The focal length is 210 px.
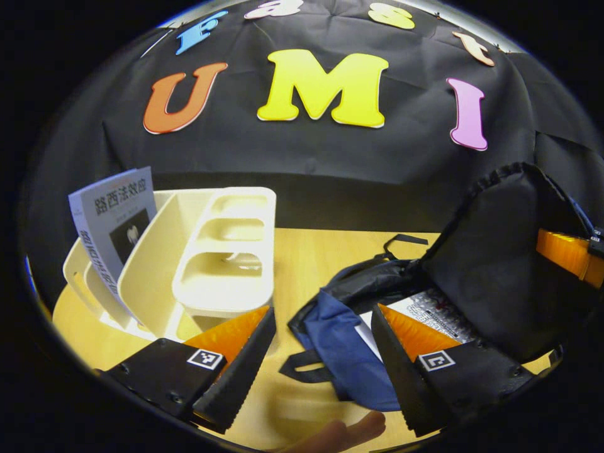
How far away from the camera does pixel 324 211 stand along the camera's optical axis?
1.836ft

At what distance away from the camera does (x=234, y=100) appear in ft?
1.43

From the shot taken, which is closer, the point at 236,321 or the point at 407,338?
the point at 407,338

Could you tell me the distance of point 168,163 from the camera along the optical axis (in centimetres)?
49.5

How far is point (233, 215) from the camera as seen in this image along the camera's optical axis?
26.2 cm

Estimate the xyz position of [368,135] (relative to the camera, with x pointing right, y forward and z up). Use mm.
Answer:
(167, 453, 274)

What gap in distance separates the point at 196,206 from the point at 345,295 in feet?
0.97

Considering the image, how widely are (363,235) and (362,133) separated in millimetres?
331

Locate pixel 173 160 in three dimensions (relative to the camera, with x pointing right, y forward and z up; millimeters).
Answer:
(-403, 492, 230)

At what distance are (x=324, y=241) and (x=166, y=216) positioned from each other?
38.7 cm

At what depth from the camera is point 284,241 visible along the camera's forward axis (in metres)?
0.51

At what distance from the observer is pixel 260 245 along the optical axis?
0.21 m

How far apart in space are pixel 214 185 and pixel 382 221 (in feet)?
1.68

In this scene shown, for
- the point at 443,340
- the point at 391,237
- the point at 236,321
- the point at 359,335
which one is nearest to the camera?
the point at 443,340

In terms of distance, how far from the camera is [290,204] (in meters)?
0.55

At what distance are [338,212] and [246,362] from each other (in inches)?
20.39

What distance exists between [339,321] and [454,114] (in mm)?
666

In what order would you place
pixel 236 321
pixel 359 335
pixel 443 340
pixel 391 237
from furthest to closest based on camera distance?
pixel 391 237 > pixel 359 335 > pixel 236 321 > pixel 443 340

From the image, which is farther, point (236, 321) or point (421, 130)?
point (421, 130)

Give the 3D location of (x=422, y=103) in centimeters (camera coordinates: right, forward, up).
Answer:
(32.1, 37.9, 40.0)

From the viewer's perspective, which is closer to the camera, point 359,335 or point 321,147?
point 359,335

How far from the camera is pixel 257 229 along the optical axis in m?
0.25

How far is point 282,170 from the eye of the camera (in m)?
0.51
